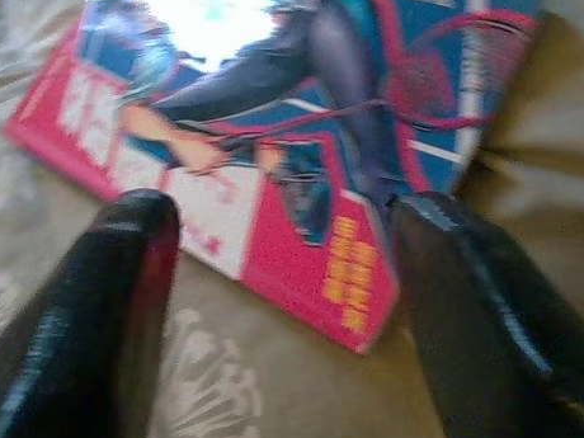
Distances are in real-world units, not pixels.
distance from pixel (518,106) to pixel (64,193) is roughly 0.20 m
From where the picture was taken, pixel (352,419) is about 0.18 m away.
Along the camera's viewing axis, pixel (518,106) is 0.18 m out.
The scene depth at pixel (391,349) is 0.17 m.
In this image, the depth of pixel (217,318) is roughly 0.19 m.
Pixel (64,193) appears at a camera distance of 0.23 m.
